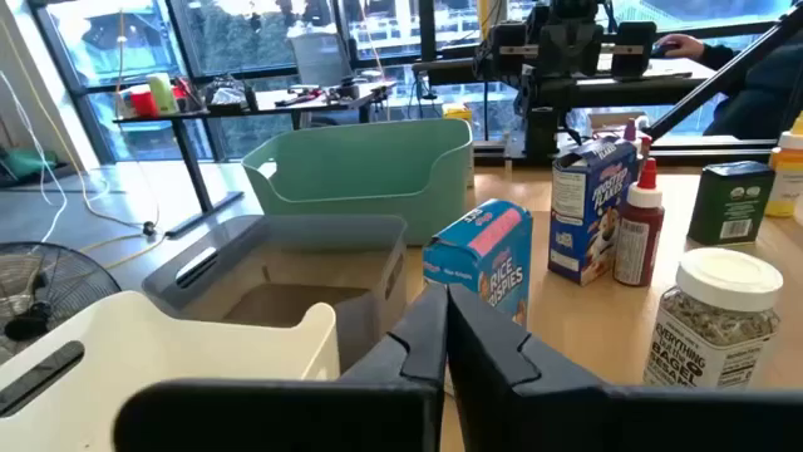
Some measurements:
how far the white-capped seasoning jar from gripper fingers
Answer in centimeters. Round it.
19 cm

